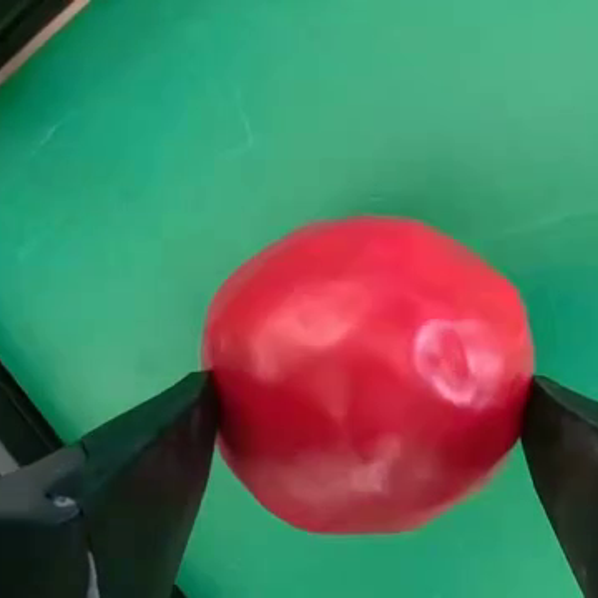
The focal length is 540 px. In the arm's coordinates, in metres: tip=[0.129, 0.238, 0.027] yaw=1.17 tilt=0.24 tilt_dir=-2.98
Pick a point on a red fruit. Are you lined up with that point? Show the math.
Red fruit: pixel (366, 343)
Going straight down, the gripper lands at: (375, 397)
Gap right in the picture ≈ -0.001 m
Gap up in the picture ≈ 0.016 m
Picture right, in the arm's axes = (cos(yaw), sin(yaw)) = (cos(1.17), sin(1.17)) = (0.390, 0.921)
Picture up, in the arm's axes = (-sin(yaw), cos(yaw)) = (-0.921, 0.390)
Move = gap right × picture right + gap up × picture up = -0.001 × (0.390, 0.921) + 0.016 × (-0.921, 0.390) = (-0.015, 0.005) m
Target = tip + move = (0.129, 0.238) + (-0.015, 0.005) = (0.114, 0.243) m
Distance to move = √((-0.015)² + 0.005²) = 0.016 m
Lined up (within 0.02 m)? 0.016 < 0.02, so yes
